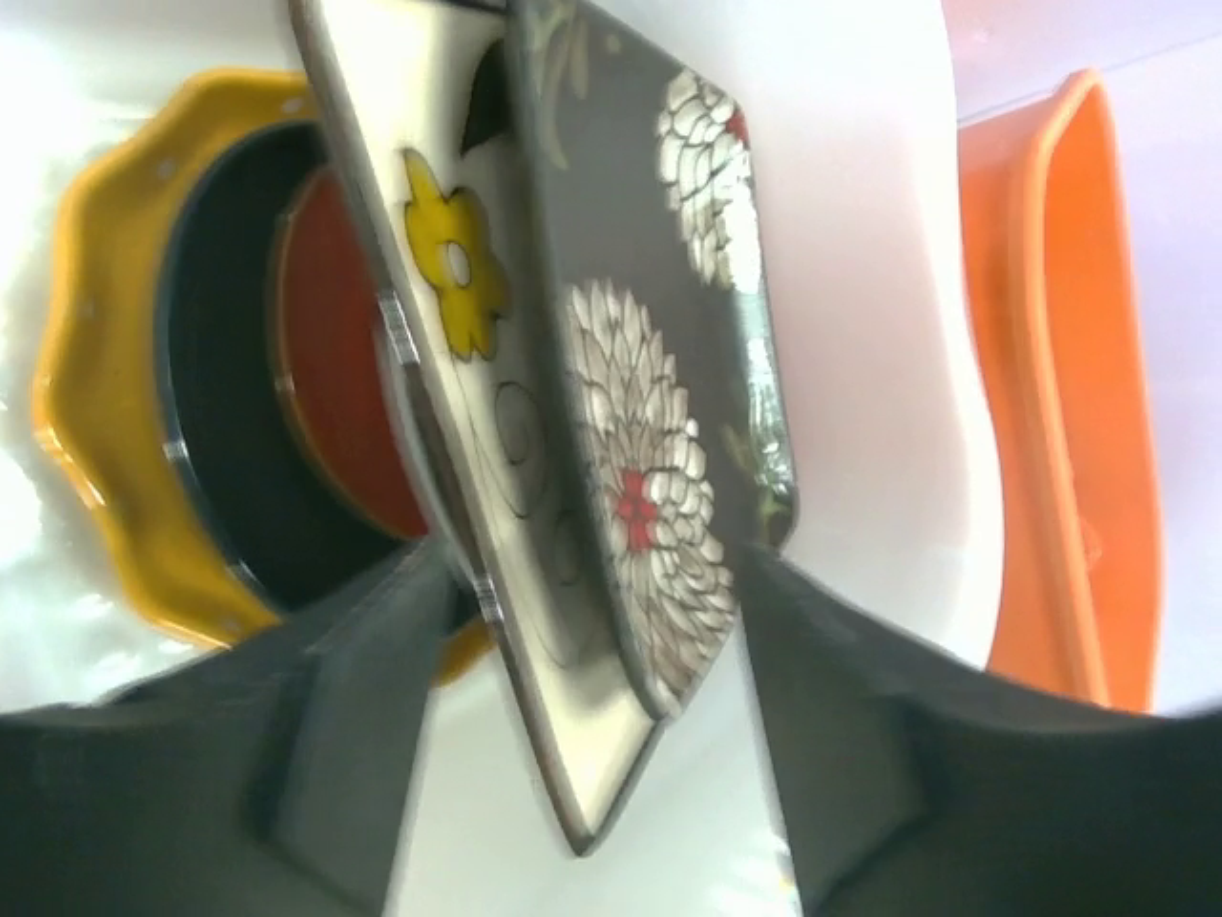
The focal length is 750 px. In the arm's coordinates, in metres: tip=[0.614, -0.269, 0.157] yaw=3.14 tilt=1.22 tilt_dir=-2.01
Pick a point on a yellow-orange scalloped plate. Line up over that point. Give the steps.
Yellow-orange scalloped plate: at (100, 428)
Going straight down, the gripper lands at: (489, 556)
Gap right in the picture ≈ -0.058 m
Gap up in the picture ≈ 0.030 m
Picture right, in the arm's axes = (cos(yaw), sin(yaw)) = (cos(3.14), sin(3.14)) = (-1.000, 0.002)
Picture up, in the arm's axes = (-sin(yaw), cos(yaw)) = (-0.002, -1.000)
Move = gap right · picture right + gap up · picture up = -0.058 · (-1.000, 0.002) + 0.030 · (-0.002, -1.000) = (0.058, -0.030) m
Target = tip + move = (0.614, -0.269) + (0.058, -0.030) = (0.672, -0.299) m
Distance to move = √(0.058² + (-0.030)²) = 0.065 m
Lined up before moving (within 0.02 m)? 0.065 ≥ 0.02, so no
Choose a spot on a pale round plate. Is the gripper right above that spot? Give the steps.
Pale round plate: at (850, 106)
Going straight down, the gripper lands at: (489, 556)
Gap right in the picture ≈ 0.158 m
Gap up in the picture ≈ 0.177 m
Picture right, in the arm's axes = (cos(yaw), sin(yaw)) = (cos(3.14), sin(3.14)) = (-1.000, 0.002)
Picture up, in the arm's axes = (-sin(yaw), cos(yaw)) = (-0.002, -1.000)
Move = gap right · picture right + gap up · picture up = 0.158 · (-1.000, 0.002) + 0.177 · (-0.002, -1.000) = (-0.158, -0.177) m
Target = tip + move = (0.614, -0.269) + (-0.158, -0.177) = (0.456, -0.446) m
Distance to move = √((-0.158)² + (-0.177)²) = 0.237 m
Lined up (within 0.02 m)? 0.237 ≥ 0.02, so no
